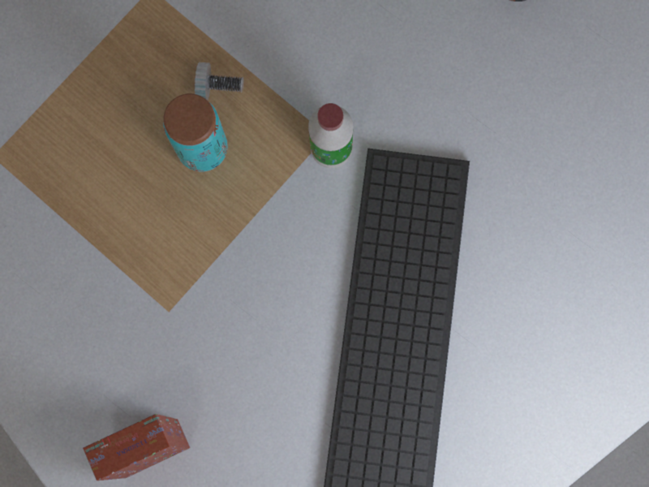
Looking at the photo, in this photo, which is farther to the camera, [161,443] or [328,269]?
[328,269]

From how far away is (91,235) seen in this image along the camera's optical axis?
1.45 meters

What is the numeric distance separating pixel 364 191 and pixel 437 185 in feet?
0.30

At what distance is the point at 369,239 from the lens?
4.666 feet

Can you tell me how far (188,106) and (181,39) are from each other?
0.19m

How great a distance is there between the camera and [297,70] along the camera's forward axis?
1482mm

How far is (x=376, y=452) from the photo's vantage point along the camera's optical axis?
4.509ft

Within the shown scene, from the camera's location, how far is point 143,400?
1407 millimetres

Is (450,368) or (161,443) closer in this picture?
(161,443)

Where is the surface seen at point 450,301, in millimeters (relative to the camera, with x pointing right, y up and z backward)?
(155, -71, -1410)

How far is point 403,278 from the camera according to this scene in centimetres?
141.6

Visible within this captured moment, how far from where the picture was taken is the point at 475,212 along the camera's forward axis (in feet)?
4.74

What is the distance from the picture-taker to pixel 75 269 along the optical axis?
1.44 meters

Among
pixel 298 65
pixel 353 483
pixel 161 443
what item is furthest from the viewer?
pixel 298 65

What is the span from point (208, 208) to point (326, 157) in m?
0.17

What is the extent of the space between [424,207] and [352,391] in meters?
0.24

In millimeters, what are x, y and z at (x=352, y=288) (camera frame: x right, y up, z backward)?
(35, -56, -1414)
